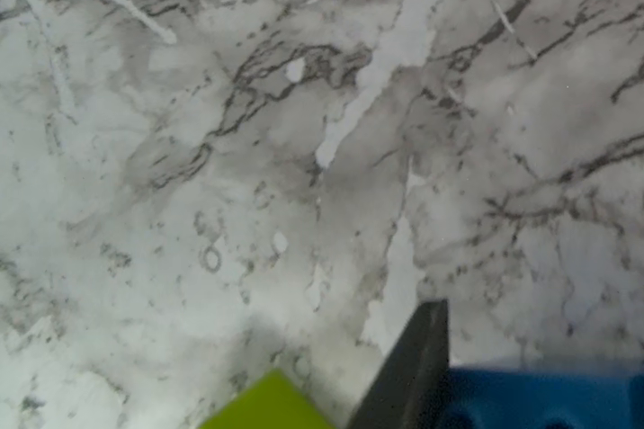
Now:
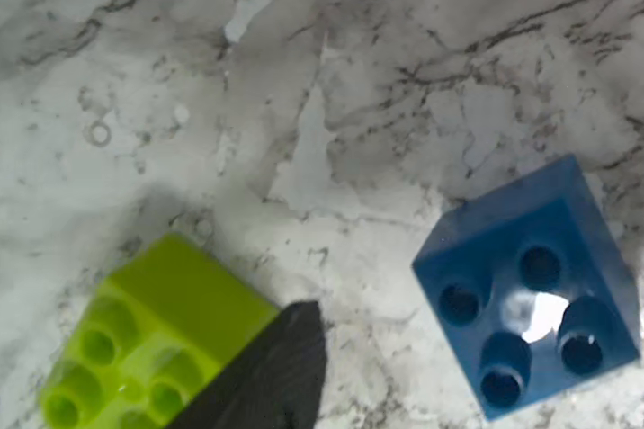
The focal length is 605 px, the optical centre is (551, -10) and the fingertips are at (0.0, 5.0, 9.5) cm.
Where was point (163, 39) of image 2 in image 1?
[263, 163]
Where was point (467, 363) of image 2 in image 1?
out of view
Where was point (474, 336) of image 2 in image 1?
out of view
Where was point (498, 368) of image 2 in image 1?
out of view
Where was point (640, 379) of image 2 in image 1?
out of view
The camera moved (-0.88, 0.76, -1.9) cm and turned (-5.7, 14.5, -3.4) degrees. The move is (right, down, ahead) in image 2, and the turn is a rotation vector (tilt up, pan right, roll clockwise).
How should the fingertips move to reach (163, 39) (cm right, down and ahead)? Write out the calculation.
Same point in image 1: (263, 163)
Lens distortion: small
With the camera's turn undone = (263, 163) rotated by (5.7, -14.5, 3.4) degrees = (45, 99)
Parallax in x = 45 - 163 = -118 px
Pixels from centre = 45 - 551 = -506 px
Depth = (focal length * move right - pixels from centre * move ahead) / parallax = (605 * (-0.88) - (-506) * (-1.9)) / (-118) = (-532.4 - 961.4) / (-118) = -1493.8 / (-118) = 12.7 cm
Right of the camera = (x - centre x) * depth / focal length = (163 - 551) * 12.7 / 605 = -8.1 cm
Down from the camera = (y - centre y) * depth / focal length = (39 - (-10)) * 12.7 / 605 = 1.0 cm
From the fingertips = (right, down, depth) - fingertips = (-8.1, 1.0, 12.7) - (0.0, 5.0, 9.5) = (-8.1, -4.0, 3.2) cm
Between the fingers? no
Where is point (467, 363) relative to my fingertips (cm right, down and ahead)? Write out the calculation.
Same point in image 1: out of view, so can't triangulate
Estimated depth: about 10.5 cm
Right of the camera: about -1.5 cm
Down from the camera: about 6.1 cm
From the fingertips = (right, down, depth) - fingertips = (-1.5, 6.1, 10.5) - (0.0, 5.0, 9.5) = (-1.5, 1.1, 1.0) cm
Between the fingers? maybe
